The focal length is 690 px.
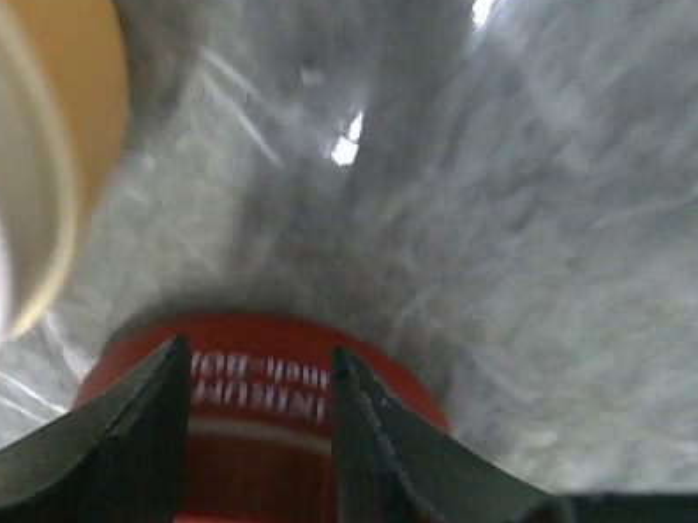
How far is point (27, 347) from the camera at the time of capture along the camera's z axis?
0.199m

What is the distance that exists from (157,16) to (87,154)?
0.036 meters

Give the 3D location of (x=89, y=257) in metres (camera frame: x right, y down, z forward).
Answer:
(-0.067, -0.001, 0.173)

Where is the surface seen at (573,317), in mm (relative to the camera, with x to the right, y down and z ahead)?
(56, 14, 177)

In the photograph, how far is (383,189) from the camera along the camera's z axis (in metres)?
0.153

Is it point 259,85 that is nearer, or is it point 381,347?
point 259,85

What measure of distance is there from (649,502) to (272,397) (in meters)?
0.119

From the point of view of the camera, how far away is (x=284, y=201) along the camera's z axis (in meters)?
0.157

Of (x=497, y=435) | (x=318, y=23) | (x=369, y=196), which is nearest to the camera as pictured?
(x=318, y=23)

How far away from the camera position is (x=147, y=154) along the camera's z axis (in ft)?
0.492

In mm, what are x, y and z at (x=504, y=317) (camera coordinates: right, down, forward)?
(39, 14, 178)

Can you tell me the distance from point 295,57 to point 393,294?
0.067 m

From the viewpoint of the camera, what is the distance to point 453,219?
0.158 meters

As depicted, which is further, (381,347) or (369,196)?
(381,347)

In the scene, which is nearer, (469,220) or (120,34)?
(120,34)

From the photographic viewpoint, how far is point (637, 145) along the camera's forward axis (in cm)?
14.3

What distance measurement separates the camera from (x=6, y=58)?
88mm

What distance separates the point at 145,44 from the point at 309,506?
0.095m

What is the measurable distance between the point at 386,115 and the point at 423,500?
91 millimetres

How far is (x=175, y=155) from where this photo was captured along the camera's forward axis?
0.150m

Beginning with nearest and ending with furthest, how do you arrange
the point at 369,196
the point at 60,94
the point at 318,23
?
the point at 60,94, the point at 318,23, the point at 369,196

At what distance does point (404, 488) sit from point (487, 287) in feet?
0.342

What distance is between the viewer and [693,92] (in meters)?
0.135
